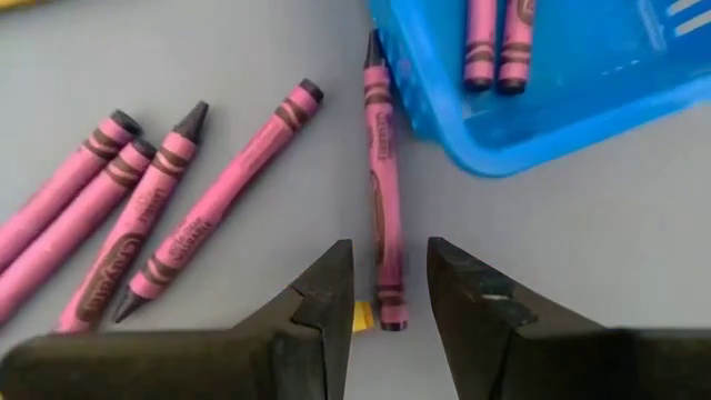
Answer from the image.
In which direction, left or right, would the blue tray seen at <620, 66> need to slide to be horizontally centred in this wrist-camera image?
Left

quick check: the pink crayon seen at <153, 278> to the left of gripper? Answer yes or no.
Yes

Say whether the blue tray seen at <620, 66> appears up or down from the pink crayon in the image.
Up

